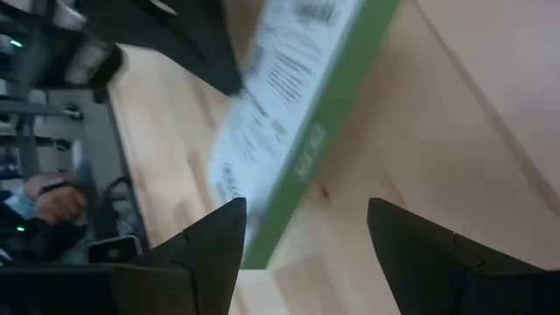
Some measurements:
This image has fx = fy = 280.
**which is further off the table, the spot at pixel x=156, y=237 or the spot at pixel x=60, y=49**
The spot at pixel x=60, y=49

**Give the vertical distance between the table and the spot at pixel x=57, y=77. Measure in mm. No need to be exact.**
79 mm

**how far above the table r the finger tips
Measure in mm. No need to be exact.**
35 mm

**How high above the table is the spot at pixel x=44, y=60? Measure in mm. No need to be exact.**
85 mm

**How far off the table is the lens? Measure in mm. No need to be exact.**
126 mm

